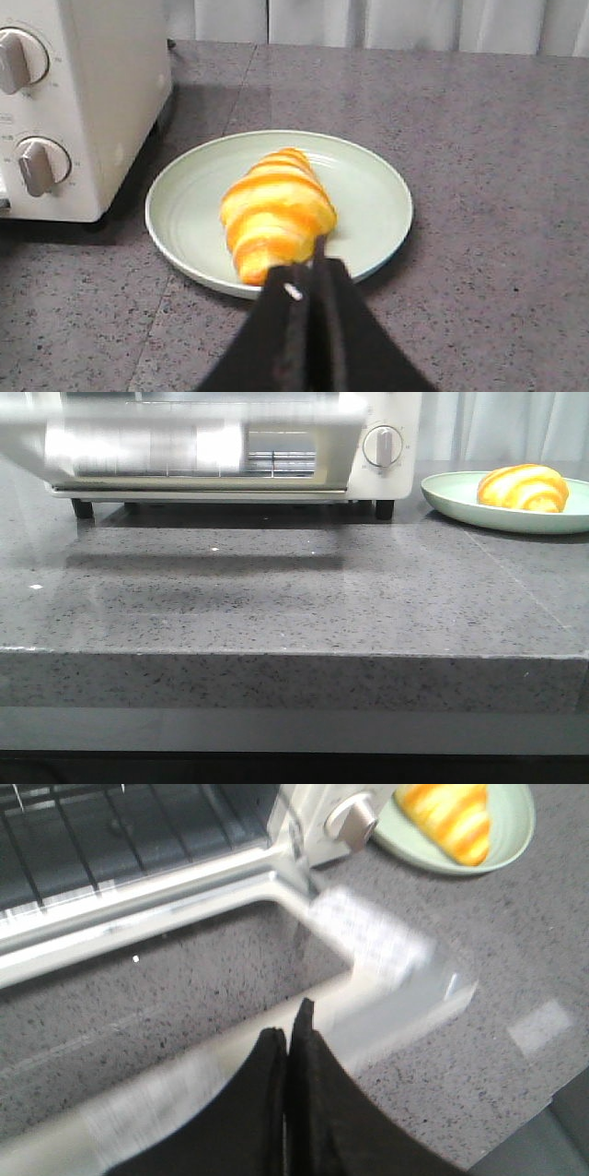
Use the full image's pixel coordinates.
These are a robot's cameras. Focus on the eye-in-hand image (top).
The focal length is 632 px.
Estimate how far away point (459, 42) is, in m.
0.795
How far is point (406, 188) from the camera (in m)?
0.482
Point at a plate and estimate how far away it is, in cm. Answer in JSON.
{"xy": [371, 199], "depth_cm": 49.9}
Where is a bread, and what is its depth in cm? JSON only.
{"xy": [277, 212], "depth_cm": 42.8}
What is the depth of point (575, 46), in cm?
78.4
